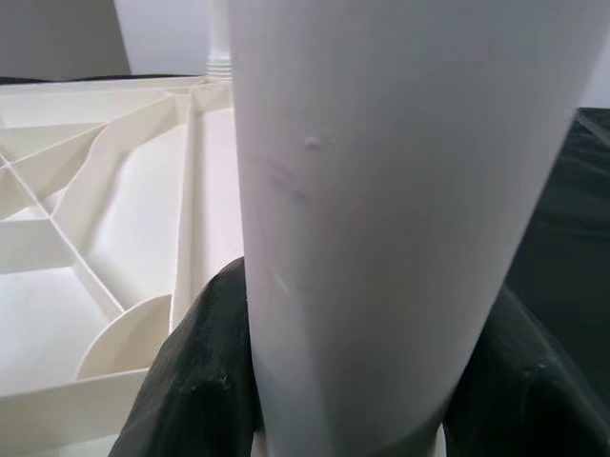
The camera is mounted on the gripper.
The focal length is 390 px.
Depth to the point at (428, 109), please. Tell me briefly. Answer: It's 4.9 centimetres away.
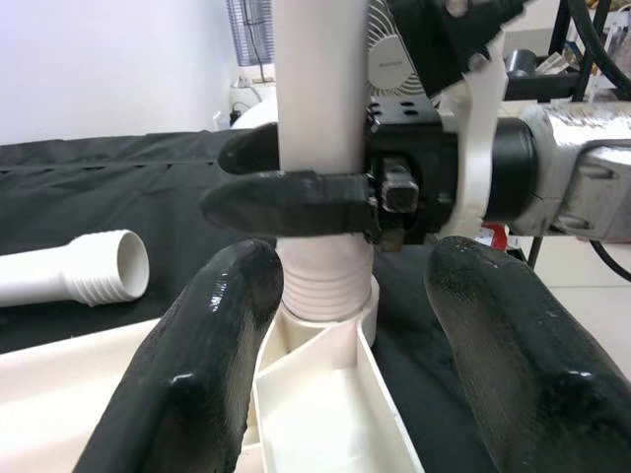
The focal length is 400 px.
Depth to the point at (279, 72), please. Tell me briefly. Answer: It's 14.8 centimetres away.
